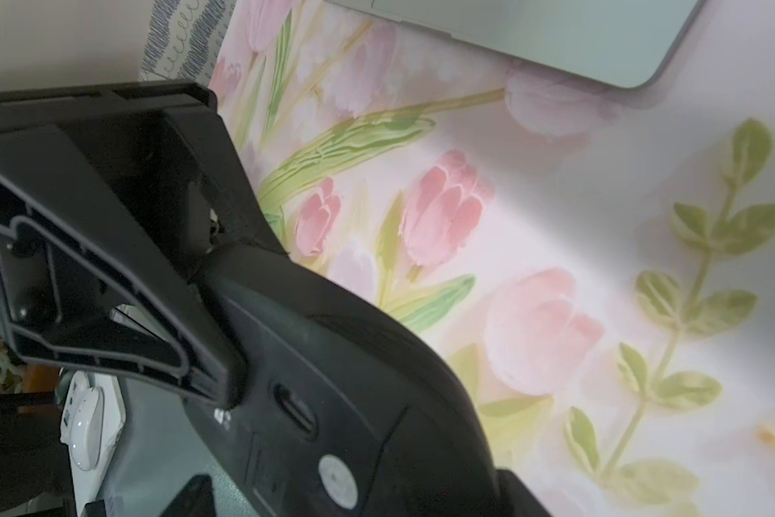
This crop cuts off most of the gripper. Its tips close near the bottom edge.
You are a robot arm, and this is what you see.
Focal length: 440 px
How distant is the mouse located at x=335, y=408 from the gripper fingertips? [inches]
1 inch
